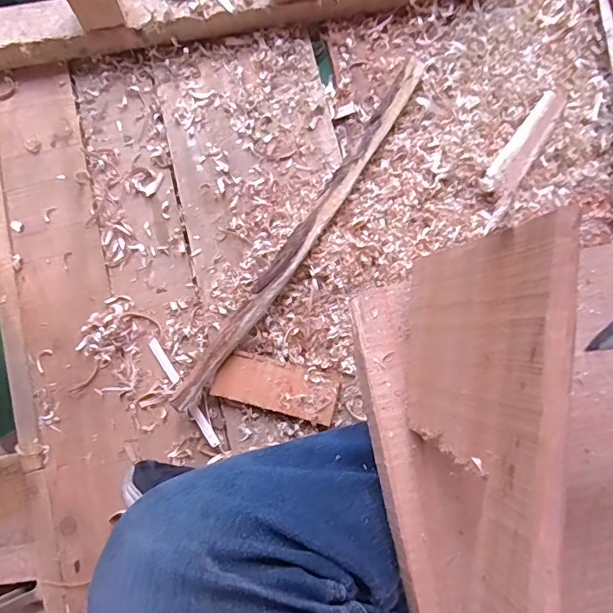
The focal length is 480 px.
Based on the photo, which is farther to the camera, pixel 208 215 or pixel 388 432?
pixel 208 215

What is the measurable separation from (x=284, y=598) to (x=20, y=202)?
1.454ft

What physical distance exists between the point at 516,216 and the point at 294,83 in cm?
27.4

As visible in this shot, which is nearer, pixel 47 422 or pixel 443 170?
pixel 47 422

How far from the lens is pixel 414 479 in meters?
0.276

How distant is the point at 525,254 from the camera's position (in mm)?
189

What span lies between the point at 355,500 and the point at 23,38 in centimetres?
52.0

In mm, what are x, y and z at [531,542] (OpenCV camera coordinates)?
(81, 85, 174)

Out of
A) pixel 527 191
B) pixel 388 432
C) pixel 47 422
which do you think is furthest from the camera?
pixel 527 191

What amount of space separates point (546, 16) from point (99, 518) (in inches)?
27.53

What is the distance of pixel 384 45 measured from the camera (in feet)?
1.770

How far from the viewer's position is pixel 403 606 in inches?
10.95

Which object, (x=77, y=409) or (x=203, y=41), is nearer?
(x=77, y=409)

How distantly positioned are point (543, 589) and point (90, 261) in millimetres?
455

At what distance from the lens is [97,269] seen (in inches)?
18.92

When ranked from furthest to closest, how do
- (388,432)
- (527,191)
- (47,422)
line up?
(527,191)
(47,422)
(388,432)

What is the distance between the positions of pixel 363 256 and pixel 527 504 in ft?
1.093

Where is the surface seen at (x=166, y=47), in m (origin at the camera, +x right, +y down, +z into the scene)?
(-0.150, -0.276, 0.515)

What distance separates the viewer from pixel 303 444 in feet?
1.070

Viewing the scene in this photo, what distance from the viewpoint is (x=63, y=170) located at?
49.0cm

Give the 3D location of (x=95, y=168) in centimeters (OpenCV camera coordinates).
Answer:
(-21.6, -14.1, 49.5)

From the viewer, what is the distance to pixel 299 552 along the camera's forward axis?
0.251m

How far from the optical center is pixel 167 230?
19.41 inches
